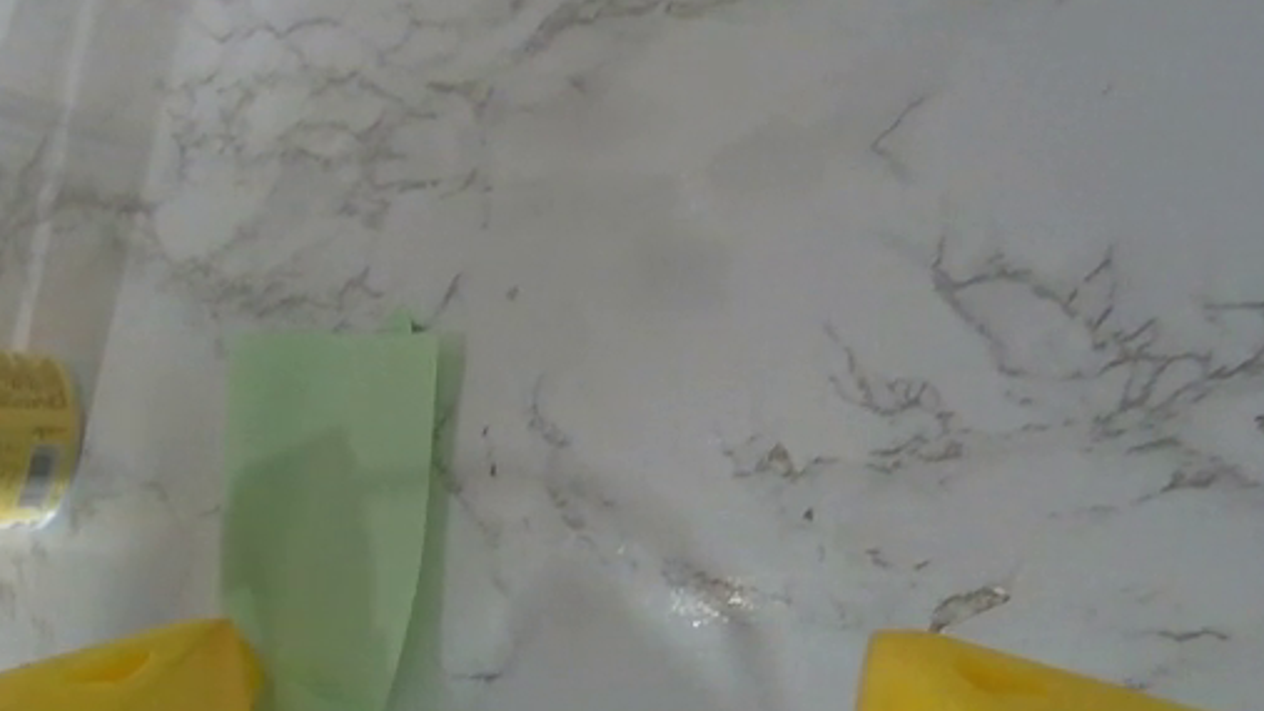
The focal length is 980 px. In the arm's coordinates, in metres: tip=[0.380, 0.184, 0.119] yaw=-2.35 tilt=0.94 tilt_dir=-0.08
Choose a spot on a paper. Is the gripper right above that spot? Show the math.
Paper: at (330, 490)
Where the gripper would land: (957, 615)
Gap right in the picture ≈ -0.177 m
Gap up in the picture ≈ 0.026 m
Picture right, in the arm's axes = (cos(yaw), sin(yaw)) = (cos(-2.35), sin(-2.35)) = (-0.703, -0.711)
Picture up, in the arm's axes = (-sin(yaw), cos(yaw)) = (0.711, -0.703)
Move = gap right × picture right + gap up × picture up = -0.177 × (-0.703, -0.711) + 0.026 × (0.711, -0.703) = (0.143, 0.108) m
Target = tip + move = (0.380, 0.184) + (0.143, 0.108) = (0.523, 0.292) m
Length of the move = √(0.143² + 0.108²) = 0.179 m
Lined up (within 0.02 m)? 0.179 ≥ 0.02, so no
